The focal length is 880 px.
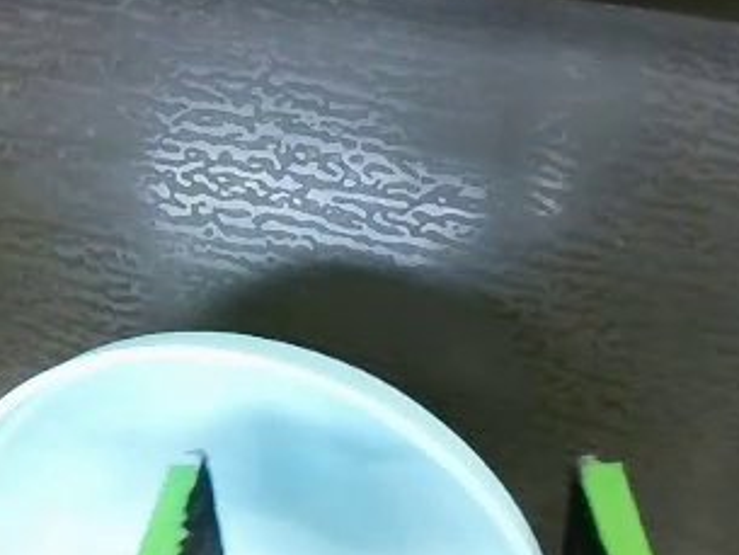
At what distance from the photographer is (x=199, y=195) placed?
175mm

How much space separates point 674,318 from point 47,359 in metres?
0.14

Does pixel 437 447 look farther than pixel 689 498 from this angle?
No

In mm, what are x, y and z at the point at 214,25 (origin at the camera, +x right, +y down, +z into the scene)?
(-31, -50, 167)

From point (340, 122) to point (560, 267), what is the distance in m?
0.05

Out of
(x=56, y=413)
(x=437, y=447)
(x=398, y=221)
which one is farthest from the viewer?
(x=398, y=221)

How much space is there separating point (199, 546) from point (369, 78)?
9.1 centimetres

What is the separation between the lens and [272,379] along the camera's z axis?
14.3 centimetres

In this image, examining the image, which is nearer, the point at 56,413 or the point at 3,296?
the point at 56,413

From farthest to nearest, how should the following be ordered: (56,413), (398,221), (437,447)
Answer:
(398,221) → (56,413) → (437,447)

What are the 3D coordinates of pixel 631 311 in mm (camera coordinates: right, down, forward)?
(51, 7, 166)

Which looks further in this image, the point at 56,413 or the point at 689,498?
the point at 689,498

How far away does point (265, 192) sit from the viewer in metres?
0.17

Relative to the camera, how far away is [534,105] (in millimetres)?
161

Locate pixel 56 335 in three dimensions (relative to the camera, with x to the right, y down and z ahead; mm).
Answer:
(-69, 13, 187)

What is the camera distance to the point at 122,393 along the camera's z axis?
149 mm

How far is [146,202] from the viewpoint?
17.7cm

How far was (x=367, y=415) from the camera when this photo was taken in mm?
134

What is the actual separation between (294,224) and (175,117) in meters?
0.03

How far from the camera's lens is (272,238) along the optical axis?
174 mm

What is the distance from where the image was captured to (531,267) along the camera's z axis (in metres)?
0.17

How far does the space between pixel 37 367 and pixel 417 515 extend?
0.318 ft

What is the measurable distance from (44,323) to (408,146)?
0.293 ft
